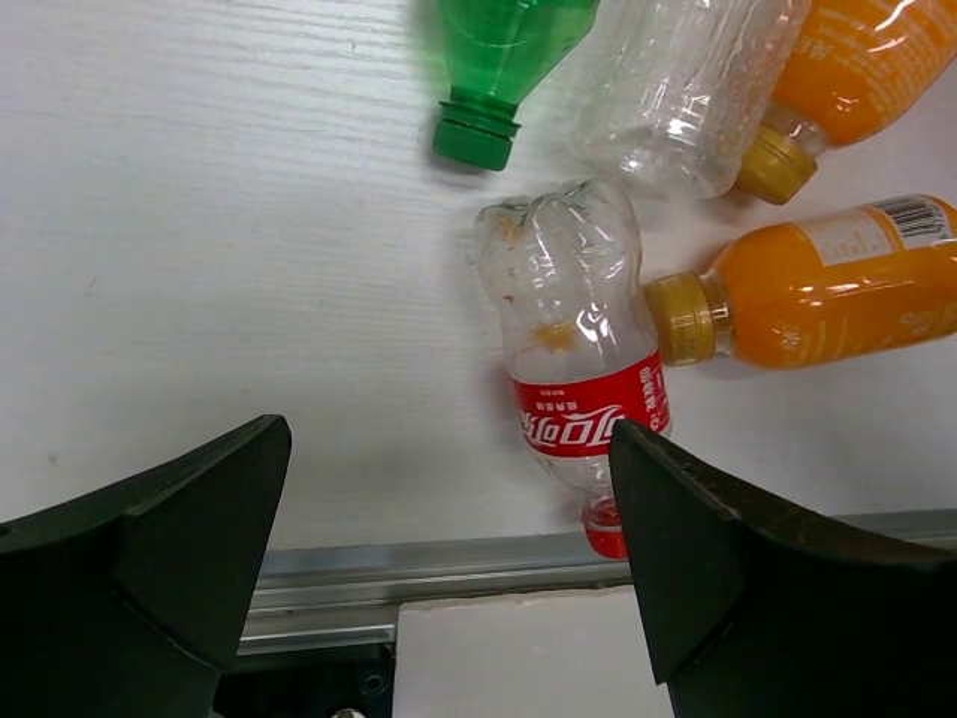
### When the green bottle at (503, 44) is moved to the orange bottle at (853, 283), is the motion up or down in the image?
Down.

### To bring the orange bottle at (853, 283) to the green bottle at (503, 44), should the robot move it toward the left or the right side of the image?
Left.

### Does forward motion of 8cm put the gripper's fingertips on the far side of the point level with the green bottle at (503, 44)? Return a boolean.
False

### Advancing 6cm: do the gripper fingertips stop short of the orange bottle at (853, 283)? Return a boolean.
True

